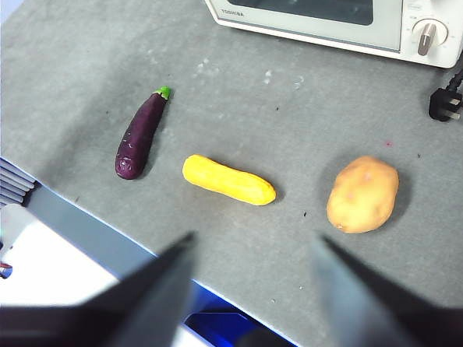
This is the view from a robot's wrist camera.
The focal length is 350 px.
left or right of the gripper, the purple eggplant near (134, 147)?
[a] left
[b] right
[a] left
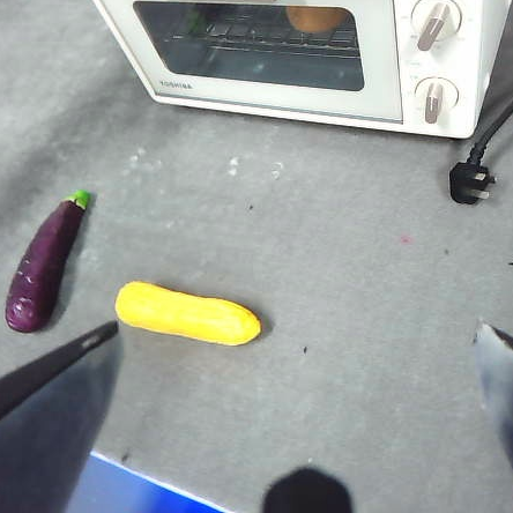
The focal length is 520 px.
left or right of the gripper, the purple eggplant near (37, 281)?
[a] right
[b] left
[b] left
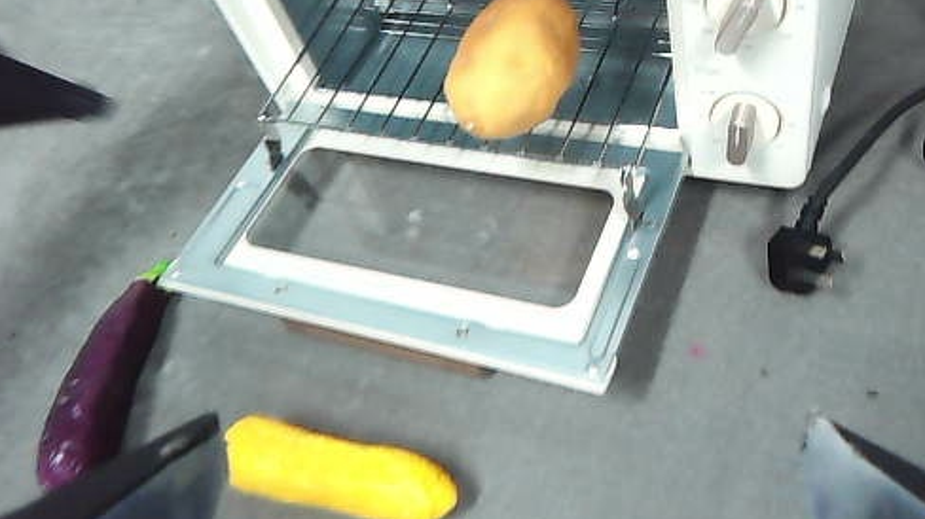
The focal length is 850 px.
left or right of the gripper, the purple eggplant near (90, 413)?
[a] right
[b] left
[b] left
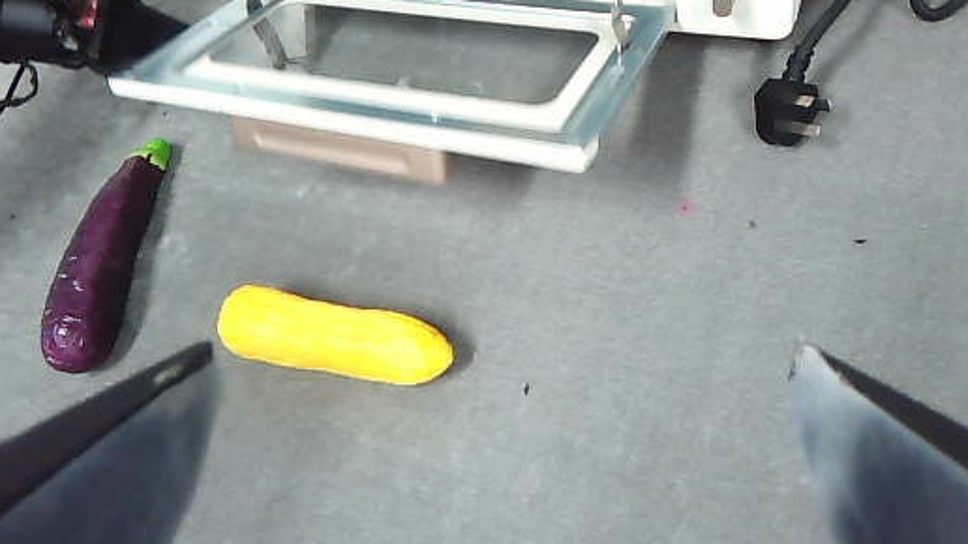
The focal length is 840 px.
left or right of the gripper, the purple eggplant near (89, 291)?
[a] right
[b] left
[b] left
